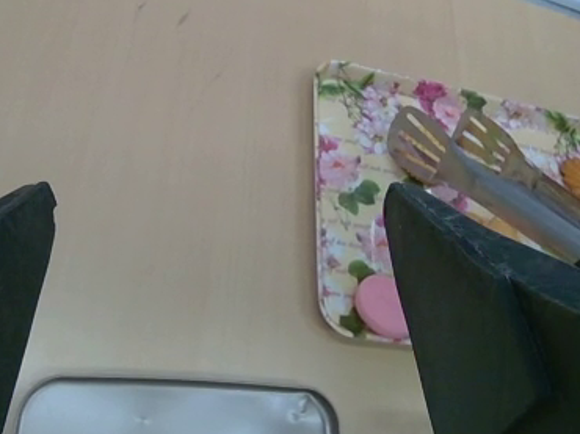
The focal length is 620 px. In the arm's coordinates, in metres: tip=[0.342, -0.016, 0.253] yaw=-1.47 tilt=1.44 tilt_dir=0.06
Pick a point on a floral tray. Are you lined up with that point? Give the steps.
Floral tray: pixel (358, 99)
Where the gripper would land if lowered vertically: (98, 367)
Offset right in the picture ~ 0.180 m
Offset up in the picture ~ 0.212 m
Picture right, in the arm's axes = (cos(yaw), sin(yaw)) = (cos(-1.47), sin(-1.47)) = (0.101, -0.995)
Picture up, in the arm's axes = (-sin(yaw), cos(yaw)) = (0.995, 0.101)
Move = offset right * picture right + offset up * picture up = 0.180 * (0.101, -0.995) + 0.212 * (0.995, 0.101) = (0.229, -0.158) m
New position = tip + move = (0.342, -0.016) + (0.229, -0.158) = (0.571, -0.174) m
Length of the move = sqrt(0.229**2 + (-0.158)**2) = 0.278 m
Lined up (within 0.02 m)? 0.278 >= 0.02, so no
